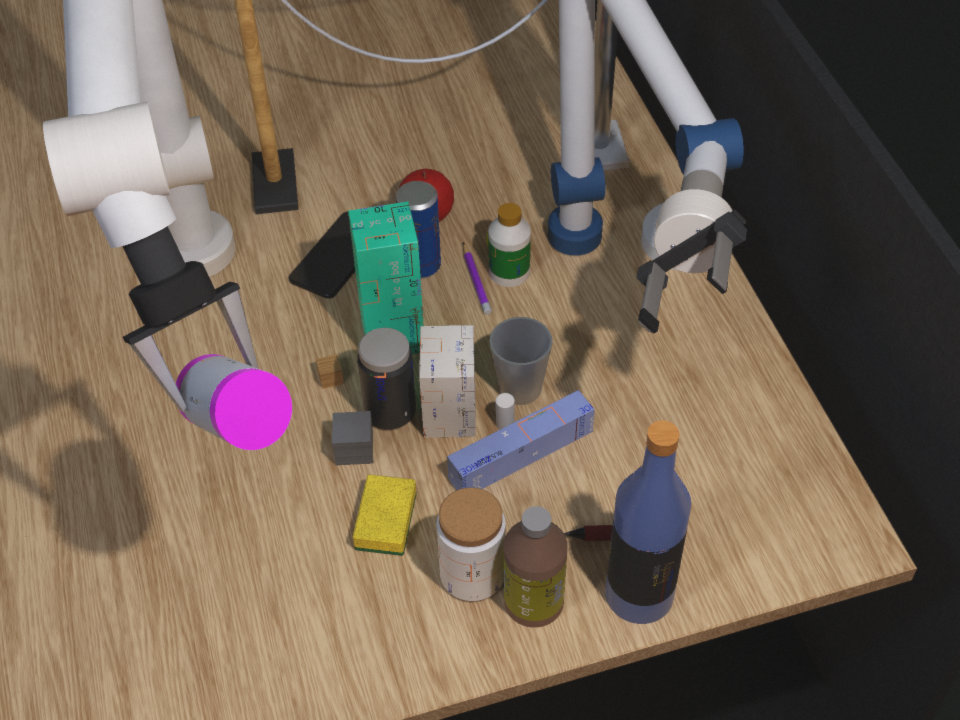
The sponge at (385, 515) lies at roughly 1.58 m from the camera.
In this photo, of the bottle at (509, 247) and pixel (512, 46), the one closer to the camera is the bottle at (509, 247).
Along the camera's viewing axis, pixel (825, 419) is 1.70 m out.
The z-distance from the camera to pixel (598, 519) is 1.61 m.
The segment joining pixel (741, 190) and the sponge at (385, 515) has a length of 0.84 m.
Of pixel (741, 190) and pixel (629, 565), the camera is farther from pixel (741, 190).
